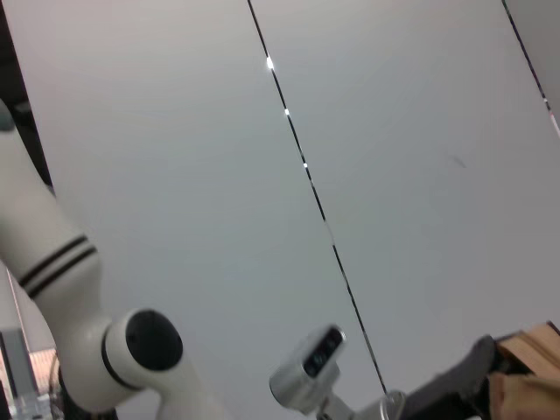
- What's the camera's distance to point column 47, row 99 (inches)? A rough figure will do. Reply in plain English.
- Roughly 34 in.
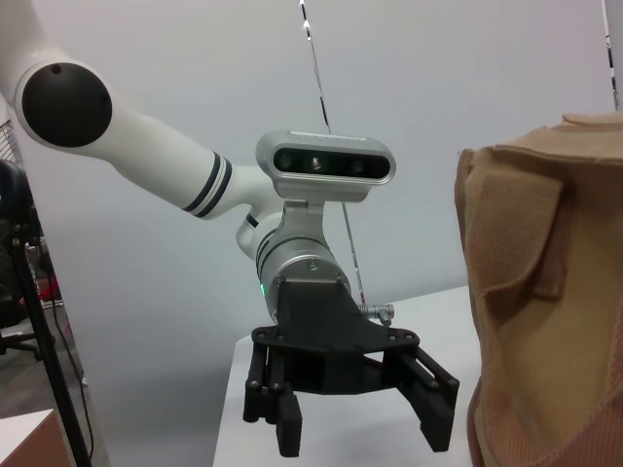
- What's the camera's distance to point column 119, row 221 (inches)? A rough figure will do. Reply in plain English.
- Roughly 33 in.
